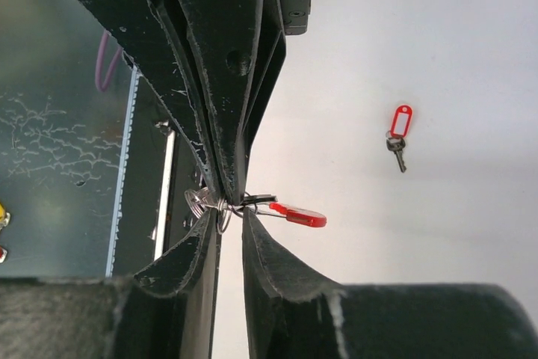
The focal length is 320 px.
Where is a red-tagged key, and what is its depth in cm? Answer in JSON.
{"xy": [402, 120], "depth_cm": 45.8}
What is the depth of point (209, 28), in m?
0.085
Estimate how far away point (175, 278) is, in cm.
7.5
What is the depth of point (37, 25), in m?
0.539
